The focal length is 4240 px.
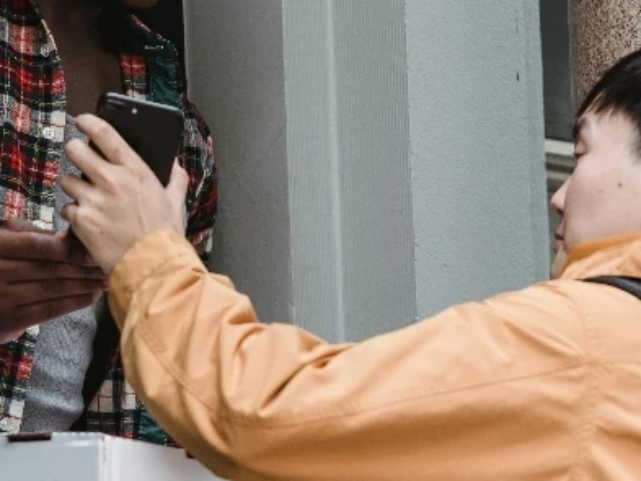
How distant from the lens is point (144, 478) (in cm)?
446

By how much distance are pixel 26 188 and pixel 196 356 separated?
88.5 inches

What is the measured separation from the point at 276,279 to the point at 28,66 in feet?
3.37

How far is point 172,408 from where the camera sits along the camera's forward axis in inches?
176

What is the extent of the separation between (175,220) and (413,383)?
0.48 m

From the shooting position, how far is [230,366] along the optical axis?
4.45 metres

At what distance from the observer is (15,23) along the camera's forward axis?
22.8 feet

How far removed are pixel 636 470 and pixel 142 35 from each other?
297cm

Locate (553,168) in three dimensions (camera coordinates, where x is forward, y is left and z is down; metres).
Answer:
(9.12, -0.50, -0.15)

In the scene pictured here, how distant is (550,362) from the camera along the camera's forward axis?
4.45 metres

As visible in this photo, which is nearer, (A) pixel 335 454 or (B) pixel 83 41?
(A) pixel 335 454

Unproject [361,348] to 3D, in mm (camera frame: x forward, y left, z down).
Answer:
(4498, -43, 114)

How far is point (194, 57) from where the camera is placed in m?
8.09

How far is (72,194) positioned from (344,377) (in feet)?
1.74

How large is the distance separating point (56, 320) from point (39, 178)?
23 cm

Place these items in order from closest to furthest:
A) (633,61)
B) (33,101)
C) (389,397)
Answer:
1. (389,397)
2. (633,61)
3. (33,101)

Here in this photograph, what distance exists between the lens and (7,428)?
21.2 ft

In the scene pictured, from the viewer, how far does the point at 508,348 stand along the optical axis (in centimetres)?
446

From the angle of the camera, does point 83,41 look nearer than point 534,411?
No

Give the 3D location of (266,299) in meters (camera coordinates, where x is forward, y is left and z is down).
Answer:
(7.78, 0.10, 0.11)

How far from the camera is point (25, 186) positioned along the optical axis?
6692 millimetres

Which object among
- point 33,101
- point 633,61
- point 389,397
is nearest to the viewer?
point 389,397

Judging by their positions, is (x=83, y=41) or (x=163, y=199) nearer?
(x=163, y=199)
